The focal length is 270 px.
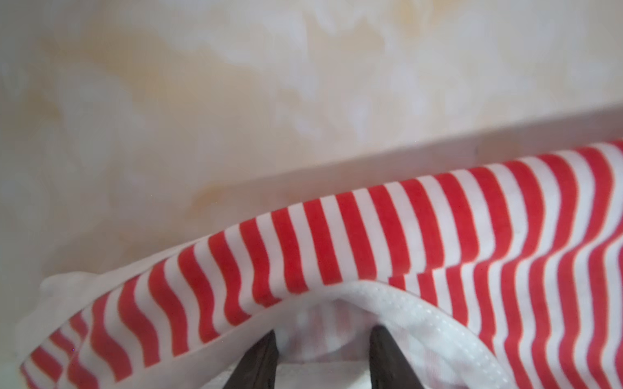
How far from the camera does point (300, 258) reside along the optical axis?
76 millimetres

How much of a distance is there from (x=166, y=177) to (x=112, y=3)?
0.154 ft

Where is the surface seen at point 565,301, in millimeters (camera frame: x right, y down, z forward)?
(79, 31, 83)

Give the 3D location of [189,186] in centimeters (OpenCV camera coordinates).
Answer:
(-3.8, -0.2, 8.6)

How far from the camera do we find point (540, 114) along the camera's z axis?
7.7 centimetres

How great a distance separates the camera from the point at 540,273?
0.269ft

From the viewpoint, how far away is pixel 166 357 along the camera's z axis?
0.082 metres

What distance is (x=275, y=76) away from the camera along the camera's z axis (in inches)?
3.09

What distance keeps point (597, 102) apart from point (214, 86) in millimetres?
109

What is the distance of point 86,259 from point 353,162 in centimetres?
9.4

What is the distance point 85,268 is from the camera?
0.093 meters

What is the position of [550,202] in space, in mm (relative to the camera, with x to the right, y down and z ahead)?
(65, 2, 73)

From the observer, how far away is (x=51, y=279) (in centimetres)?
9.3

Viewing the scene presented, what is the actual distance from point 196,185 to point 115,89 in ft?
0.113

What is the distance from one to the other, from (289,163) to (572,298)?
96 mm

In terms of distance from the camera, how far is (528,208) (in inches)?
2.88

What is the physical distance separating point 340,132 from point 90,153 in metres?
0.077

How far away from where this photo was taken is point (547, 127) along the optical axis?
77mm
